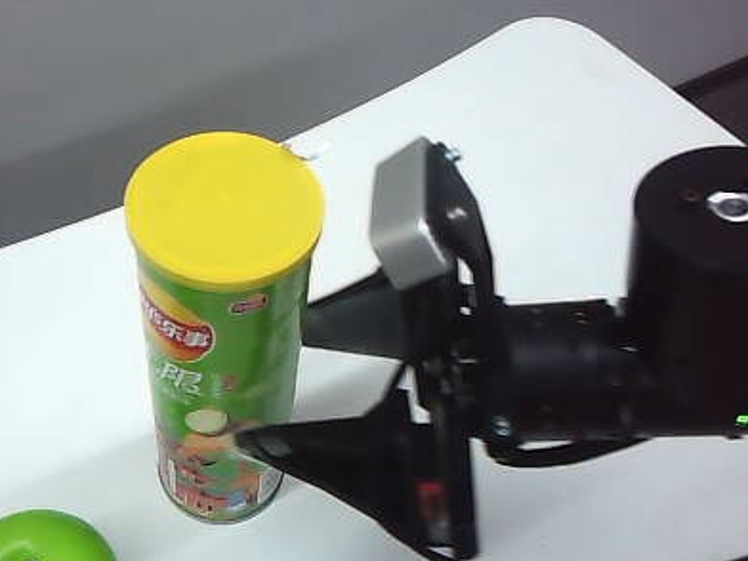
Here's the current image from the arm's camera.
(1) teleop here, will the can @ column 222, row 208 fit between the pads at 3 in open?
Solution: Yes.
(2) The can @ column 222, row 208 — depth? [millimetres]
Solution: Looks like 302 mm.
